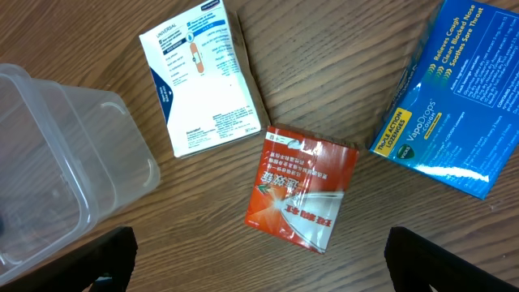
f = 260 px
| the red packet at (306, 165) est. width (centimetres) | 7 |
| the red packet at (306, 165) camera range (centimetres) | 20 |
